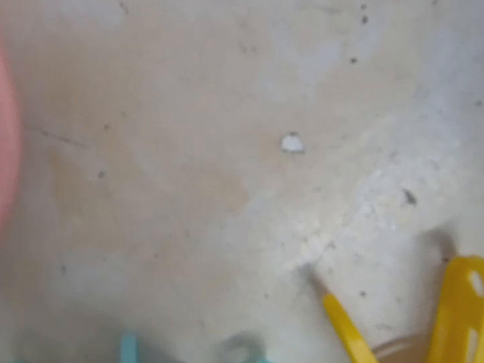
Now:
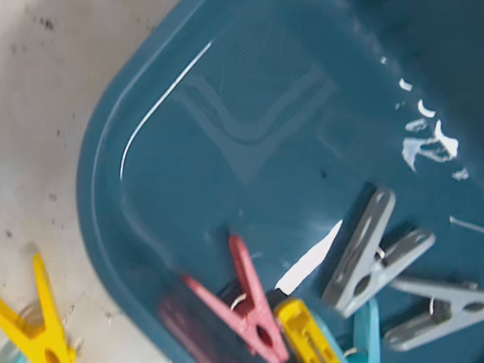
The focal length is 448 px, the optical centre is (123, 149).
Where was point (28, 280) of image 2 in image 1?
[417, 297]
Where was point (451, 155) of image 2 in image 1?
out of view
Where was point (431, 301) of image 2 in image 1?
out of view
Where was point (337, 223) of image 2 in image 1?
out of view
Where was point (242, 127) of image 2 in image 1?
out of view
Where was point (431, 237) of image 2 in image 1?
out of view
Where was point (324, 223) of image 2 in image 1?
out of view
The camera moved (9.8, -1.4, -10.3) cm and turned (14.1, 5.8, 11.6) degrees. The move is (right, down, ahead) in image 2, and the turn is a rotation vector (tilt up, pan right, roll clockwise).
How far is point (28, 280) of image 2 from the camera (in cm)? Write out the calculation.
Match in image 1: (417, 297)
Lens distortion: small, but non-square pixels can throw off triangulation
Depth by eye: about 19.2 cm
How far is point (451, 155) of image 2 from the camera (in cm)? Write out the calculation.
Match in image 1: out of view, so can't triangulate
Depth by eye: about 21.2 cm
